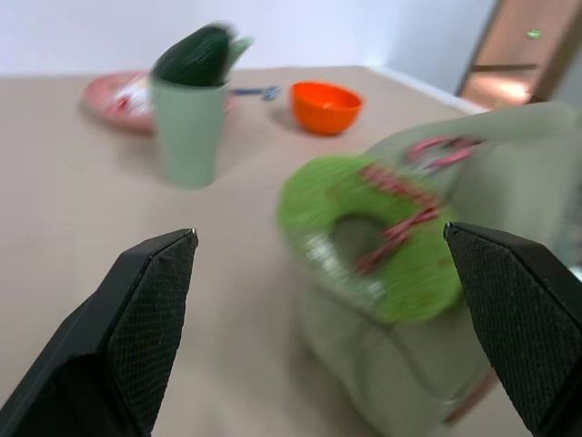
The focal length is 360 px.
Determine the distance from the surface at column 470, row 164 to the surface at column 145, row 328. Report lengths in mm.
About 140 mm
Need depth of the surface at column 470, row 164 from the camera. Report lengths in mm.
About 151 mm
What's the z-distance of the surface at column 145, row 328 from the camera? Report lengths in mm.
About 68 mm
